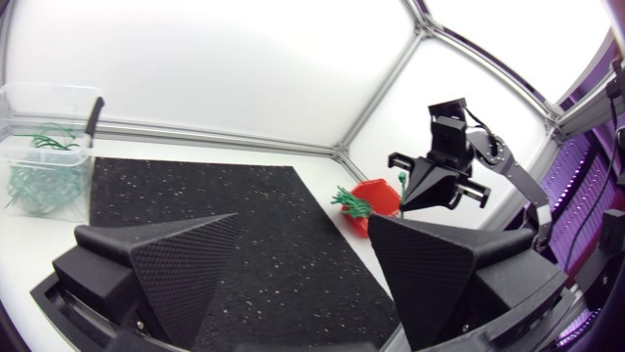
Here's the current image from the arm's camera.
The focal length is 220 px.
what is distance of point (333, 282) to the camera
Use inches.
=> Roughly 17.4 in.
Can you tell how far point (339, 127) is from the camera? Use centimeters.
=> Roughly 97.3 cm.
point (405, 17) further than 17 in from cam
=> Yes.
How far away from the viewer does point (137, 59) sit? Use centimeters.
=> Roughly 35.9 cm.
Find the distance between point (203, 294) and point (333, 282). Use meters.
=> Roughly 0.456 m.
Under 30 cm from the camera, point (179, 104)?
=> No.
